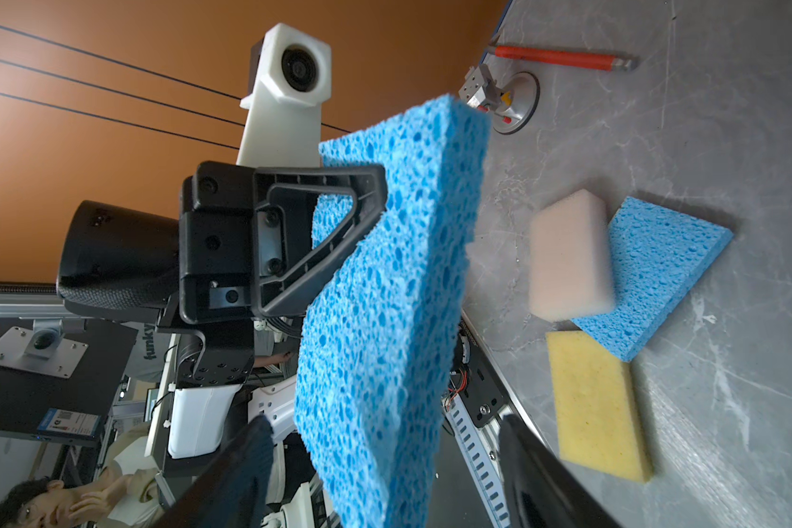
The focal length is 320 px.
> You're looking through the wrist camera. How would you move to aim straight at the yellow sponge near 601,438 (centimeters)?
right 19.9 and down 18.6
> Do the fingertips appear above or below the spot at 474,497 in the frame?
above
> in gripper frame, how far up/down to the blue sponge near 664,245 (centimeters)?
down 2.8
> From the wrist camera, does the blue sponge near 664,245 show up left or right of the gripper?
right
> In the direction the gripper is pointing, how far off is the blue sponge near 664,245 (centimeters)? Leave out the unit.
17.2
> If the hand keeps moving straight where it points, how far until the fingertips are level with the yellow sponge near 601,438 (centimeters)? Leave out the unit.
12.2
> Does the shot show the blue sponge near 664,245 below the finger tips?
no
